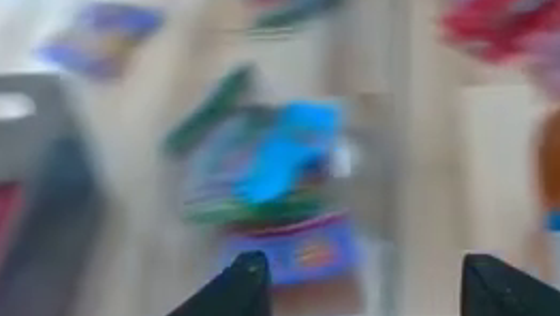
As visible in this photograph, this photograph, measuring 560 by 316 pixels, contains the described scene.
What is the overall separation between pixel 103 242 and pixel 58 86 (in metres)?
0.091

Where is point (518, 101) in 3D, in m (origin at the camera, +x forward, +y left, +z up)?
(0.407, -0.142, 0.034)

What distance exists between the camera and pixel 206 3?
0.528m

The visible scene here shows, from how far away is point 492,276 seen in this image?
9.6 cm

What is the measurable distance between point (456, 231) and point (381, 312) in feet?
0.198

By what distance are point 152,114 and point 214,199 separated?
0.123m

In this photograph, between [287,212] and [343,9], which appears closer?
[287,212]

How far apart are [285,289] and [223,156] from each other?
0.077 metres

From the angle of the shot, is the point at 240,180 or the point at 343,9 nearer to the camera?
the point at 240,180

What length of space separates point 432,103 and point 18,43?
319mm

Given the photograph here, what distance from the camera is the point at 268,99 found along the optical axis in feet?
1.466

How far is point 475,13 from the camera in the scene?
1.485ft

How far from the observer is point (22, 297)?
31.1 centimetres

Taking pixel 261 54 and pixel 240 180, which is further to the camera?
pixel 261 54

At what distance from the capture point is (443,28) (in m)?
0.461

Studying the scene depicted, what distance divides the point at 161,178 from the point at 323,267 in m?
0.130

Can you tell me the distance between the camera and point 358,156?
1.318 ft

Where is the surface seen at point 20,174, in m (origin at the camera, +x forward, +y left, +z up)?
(0.424, 0.157, -0.010)

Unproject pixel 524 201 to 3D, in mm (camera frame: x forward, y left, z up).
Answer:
(361, -129, -23)

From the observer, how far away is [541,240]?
0.338 metres

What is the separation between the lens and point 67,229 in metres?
0.356
